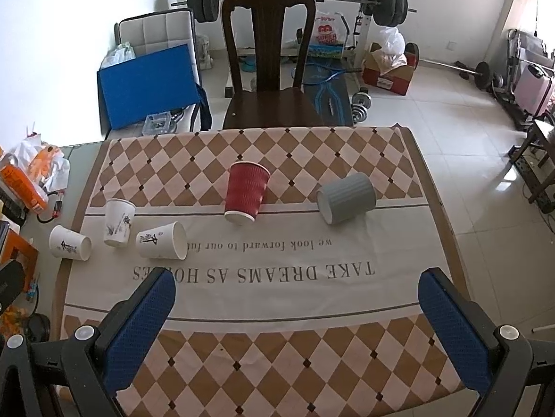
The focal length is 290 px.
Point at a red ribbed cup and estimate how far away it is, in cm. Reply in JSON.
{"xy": [246, 190], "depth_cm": 56.4}
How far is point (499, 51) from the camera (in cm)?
222.5
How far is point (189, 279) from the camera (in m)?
0.51
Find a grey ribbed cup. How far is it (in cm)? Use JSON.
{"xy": [345, 197], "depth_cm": 55.5}
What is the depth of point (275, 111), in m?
1.33
